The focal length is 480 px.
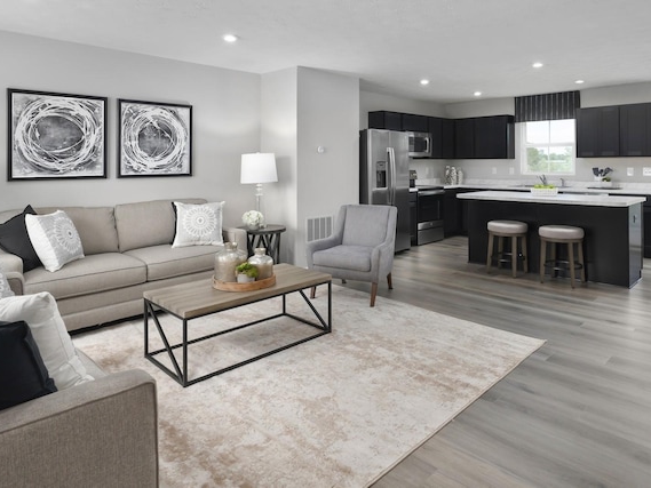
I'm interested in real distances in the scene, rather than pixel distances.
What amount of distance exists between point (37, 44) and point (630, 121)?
7377 mm

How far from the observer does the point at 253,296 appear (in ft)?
10.2

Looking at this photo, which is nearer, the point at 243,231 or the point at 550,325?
the point at 550,325

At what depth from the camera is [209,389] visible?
2788 mm

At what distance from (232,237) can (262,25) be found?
1.98m

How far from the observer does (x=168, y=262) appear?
13.5 feet

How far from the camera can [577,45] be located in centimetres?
473

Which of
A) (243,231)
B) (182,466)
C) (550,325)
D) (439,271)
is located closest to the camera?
(182,466)

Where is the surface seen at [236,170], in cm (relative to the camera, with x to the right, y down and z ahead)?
(-109, -89, 577)

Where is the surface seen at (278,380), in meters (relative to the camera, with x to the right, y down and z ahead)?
(-0.29, 0.83, 2.90)

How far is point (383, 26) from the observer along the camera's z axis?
4.04 meters

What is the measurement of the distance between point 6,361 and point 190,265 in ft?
10.1

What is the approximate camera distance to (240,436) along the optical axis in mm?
2290

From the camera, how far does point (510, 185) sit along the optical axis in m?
8.42

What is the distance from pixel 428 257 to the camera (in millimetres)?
6794

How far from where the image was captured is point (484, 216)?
607 cm

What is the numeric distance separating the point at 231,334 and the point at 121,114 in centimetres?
260

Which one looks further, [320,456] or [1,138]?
[1,138]

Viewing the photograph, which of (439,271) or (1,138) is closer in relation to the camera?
(1,138)

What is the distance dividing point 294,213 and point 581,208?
3203 millimetres

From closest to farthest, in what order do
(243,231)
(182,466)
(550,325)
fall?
1. (182,466)
2. (550,325)
3. (243,231)

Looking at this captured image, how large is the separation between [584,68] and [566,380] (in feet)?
14.7

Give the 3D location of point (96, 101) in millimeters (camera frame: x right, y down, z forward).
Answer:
(-2200, -1375, 4520)
